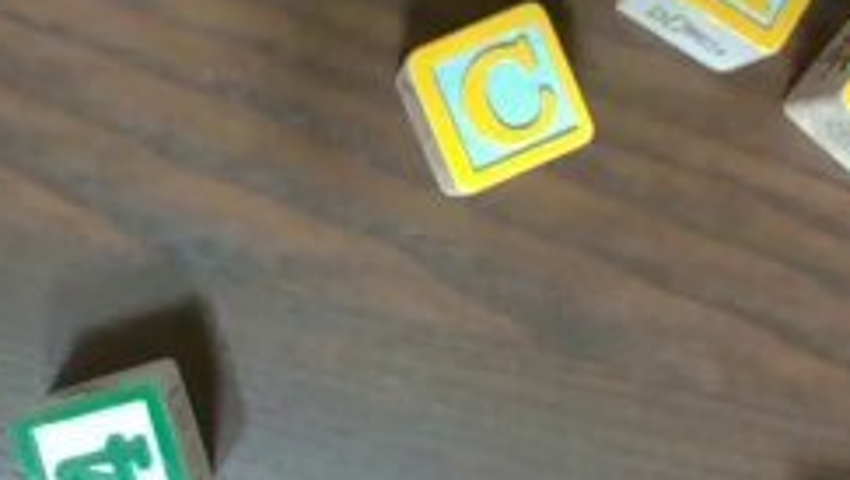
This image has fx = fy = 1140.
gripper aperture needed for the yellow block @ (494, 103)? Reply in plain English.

The yellow block @ (494, 103): about 3.2 cm.

